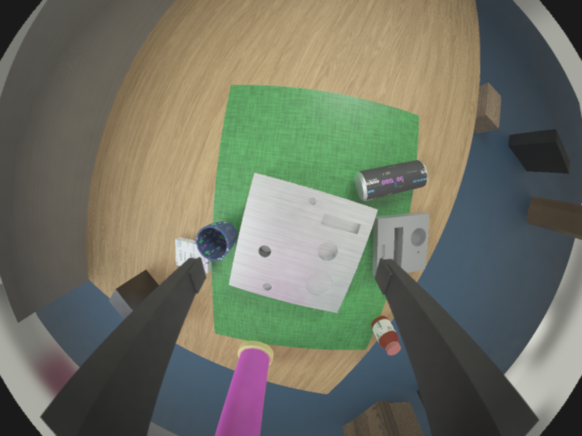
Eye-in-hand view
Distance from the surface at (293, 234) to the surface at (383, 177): 18 centimeters
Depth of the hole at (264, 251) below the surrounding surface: 3 centimeters
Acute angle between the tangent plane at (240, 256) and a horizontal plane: 0 deg
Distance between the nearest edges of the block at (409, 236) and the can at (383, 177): 4 centimeters
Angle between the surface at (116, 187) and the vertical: 90 deg
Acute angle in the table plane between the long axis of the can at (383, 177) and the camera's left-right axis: 14 deg
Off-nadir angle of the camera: 10 deg
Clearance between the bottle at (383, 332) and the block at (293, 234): 13 centimeters
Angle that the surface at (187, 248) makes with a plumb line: 90 deg
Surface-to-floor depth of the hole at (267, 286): 1 centimeter
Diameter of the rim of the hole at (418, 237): 4 centimeters
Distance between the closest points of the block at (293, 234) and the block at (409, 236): 2 centimeters
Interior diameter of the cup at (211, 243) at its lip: 5 centimeters
